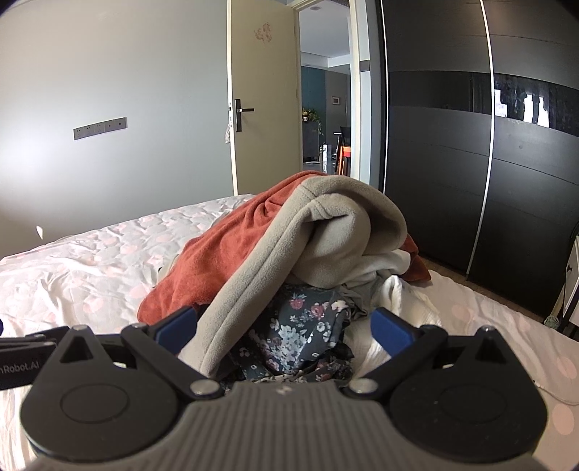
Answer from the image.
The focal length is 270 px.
How far does the camera sit from the floral garment in metres? Tell me briefly. (Use "null" if it's out of view.)

Estimated at 0.39 m.

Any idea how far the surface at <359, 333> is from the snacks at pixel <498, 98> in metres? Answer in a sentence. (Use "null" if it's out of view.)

null

How far is the open door at pixel <264, 109> from the surface at <475, 264> in metres? Tell me briefly. (Use "null" if it's out of view.)

Approximately 1.95 m.

